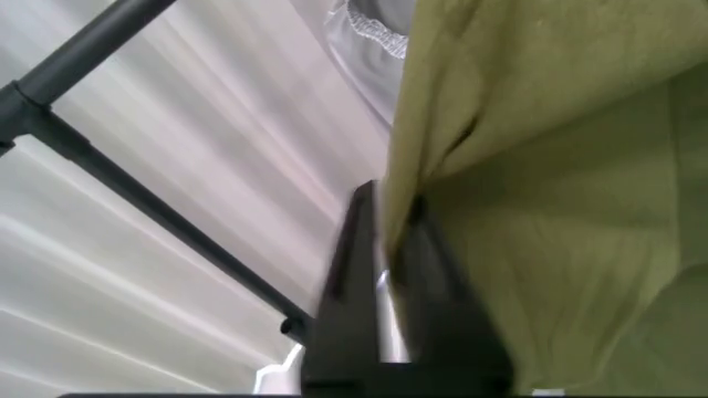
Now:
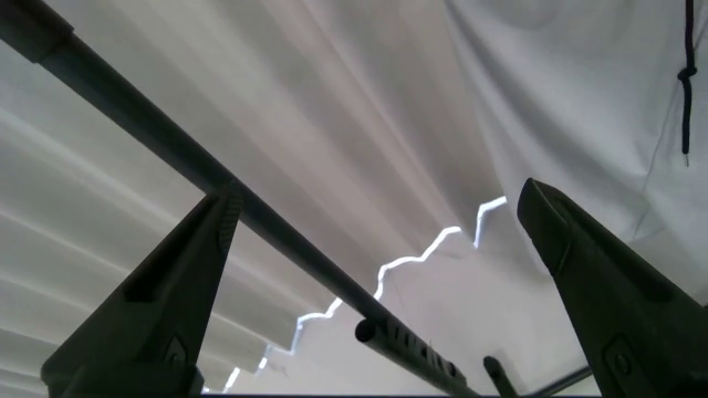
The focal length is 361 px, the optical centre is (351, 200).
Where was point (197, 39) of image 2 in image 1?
[150, 129]
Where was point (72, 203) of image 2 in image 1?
[30, 281]
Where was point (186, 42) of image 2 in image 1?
[141, 132]
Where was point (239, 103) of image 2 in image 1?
[188, 177]
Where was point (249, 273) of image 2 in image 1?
[206, 332]
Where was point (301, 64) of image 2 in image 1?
[239, 142]
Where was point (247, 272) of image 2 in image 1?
[204, 331]
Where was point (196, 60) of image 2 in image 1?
[149, 145]
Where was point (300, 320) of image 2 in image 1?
[260, 376]
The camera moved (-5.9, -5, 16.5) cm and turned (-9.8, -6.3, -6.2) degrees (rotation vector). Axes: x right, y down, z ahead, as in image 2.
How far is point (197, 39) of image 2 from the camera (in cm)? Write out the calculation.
Same point in image 1: (150, 129)
Lens distortion: small
With the camera's turn undone = (150, 129) rotated by (9.8, 6.3, 6.2) degrees = (202, 48)
Shift in y = 48 − 39 = 9 px, too small to triangulate
Depth by eye ≈ 71.8 cm
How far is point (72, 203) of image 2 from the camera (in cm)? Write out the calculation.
Same point in image 1: (30, 281)
Lens distortion: small
With the camera's turn undone = (30, 281) rotated by (9.8, 6.3, 6.2) degrees = (96, 185)
Shift in x = 96 − 72 = 24 px
Pixels from centre = 96 − 351 = -255 px
Depth = (focal length × move right − pixels from centre × move ahead) ÷ shift = (361 × (-5.9) − (-255) × 16.5) ÷ 24 = (-2129.9 − (-4207.5)) ÷ 24 = 2077.6 ÷ 24 = 86.6 cm
